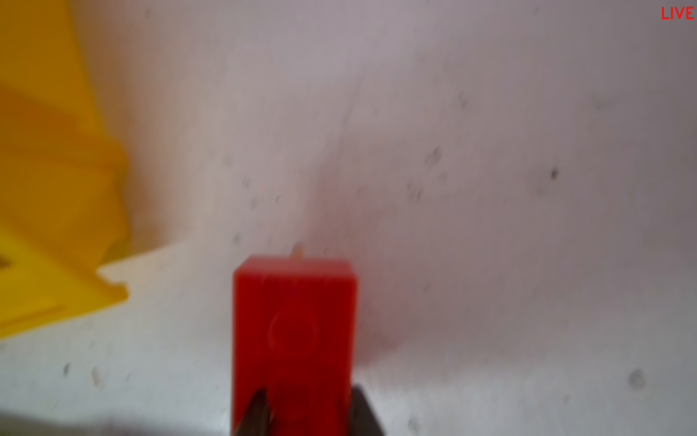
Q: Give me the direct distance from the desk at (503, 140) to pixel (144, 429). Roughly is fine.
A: 19 cm
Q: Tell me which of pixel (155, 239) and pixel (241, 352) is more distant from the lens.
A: pixel (155, 239)
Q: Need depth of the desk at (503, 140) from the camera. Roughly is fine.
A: 13 cm
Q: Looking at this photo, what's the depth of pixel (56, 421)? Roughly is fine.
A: 13 cm
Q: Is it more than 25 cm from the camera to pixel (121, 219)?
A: no
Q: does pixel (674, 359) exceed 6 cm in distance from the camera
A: yes
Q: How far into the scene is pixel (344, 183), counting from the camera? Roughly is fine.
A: 13 cm
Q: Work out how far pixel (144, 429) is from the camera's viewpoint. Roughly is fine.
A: 13 cm
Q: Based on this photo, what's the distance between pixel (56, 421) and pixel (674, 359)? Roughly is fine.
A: 25 cm
